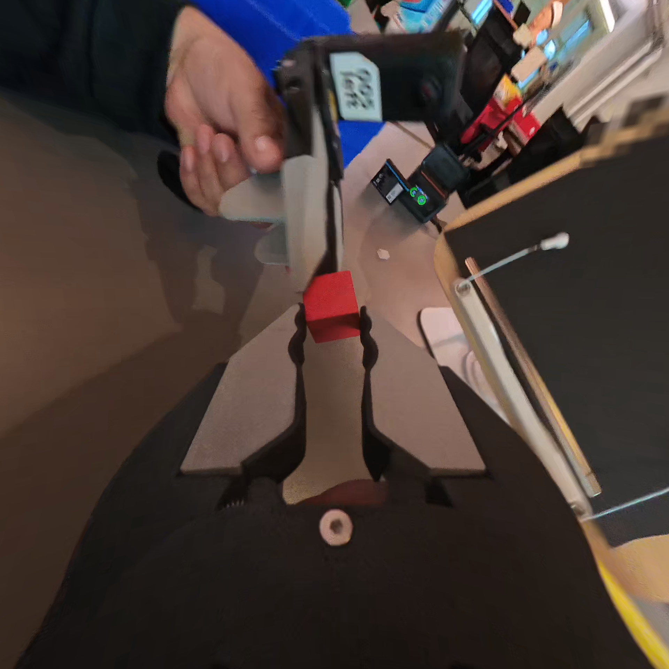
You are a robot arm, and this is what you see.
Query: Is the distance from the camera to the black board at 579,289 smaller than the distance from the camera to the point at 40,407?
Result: nope
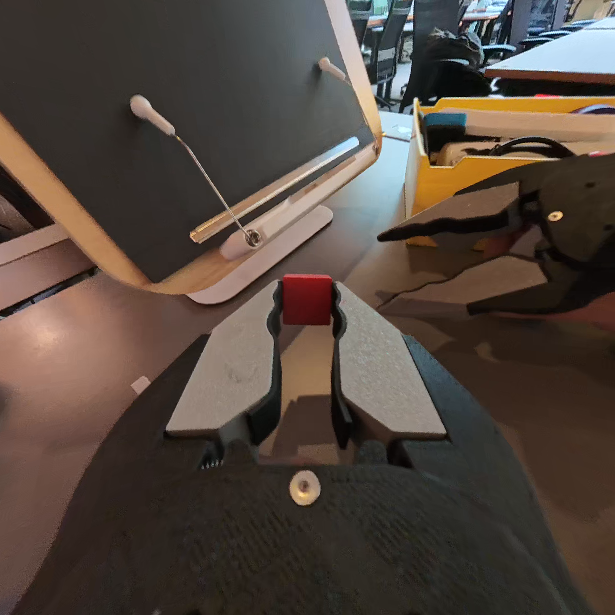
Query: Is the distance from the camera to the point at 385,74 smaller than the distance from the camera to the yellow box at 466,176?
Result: nope
